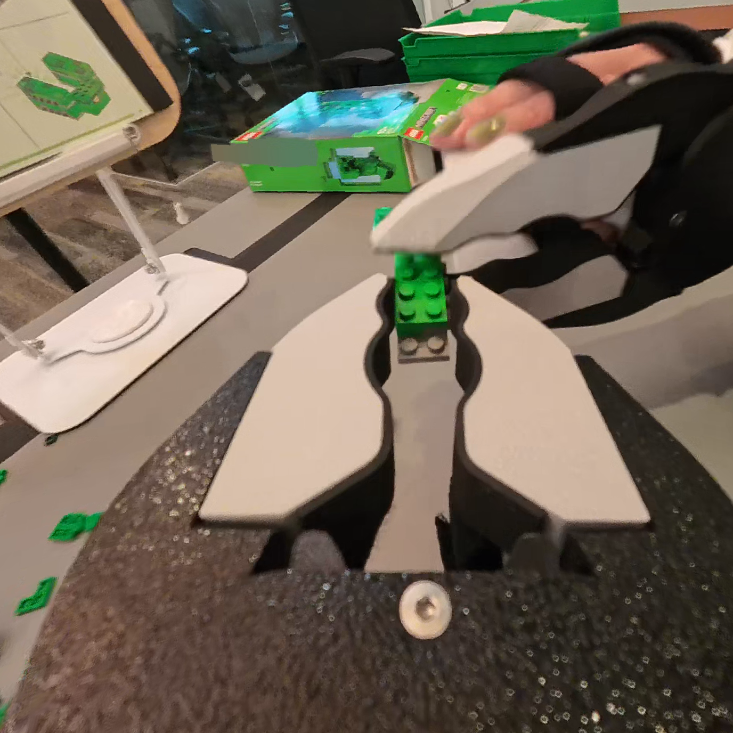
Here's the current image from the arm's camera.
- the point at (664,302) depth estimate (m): 0.320
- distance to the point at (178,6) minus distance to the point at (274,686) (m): 2.995
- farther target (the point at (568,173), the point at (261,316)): point at (261,316)
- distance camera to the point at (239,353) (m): 0.412
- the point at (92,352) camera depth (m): 0.455
